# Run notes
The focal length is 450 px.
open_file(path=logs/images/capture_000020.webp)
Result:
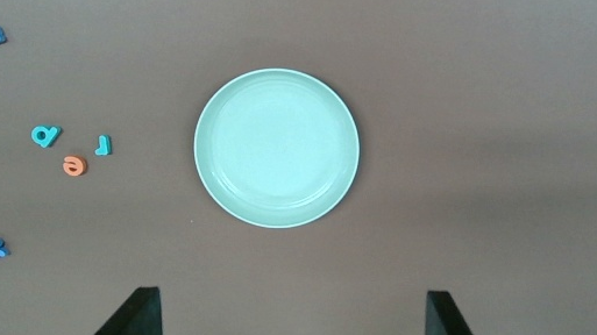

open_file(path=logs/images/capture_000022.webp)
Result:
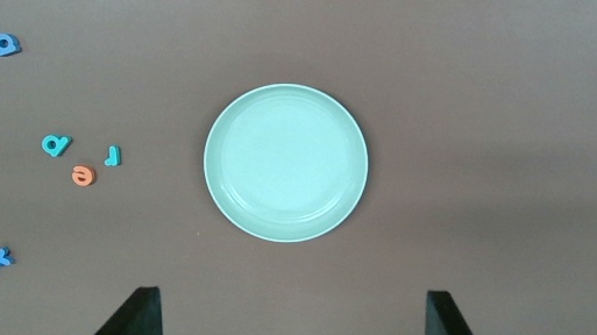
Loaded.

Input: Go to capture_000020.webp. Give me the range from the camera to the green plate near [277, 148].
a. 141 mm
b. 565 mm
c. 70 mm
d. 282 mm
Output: b.
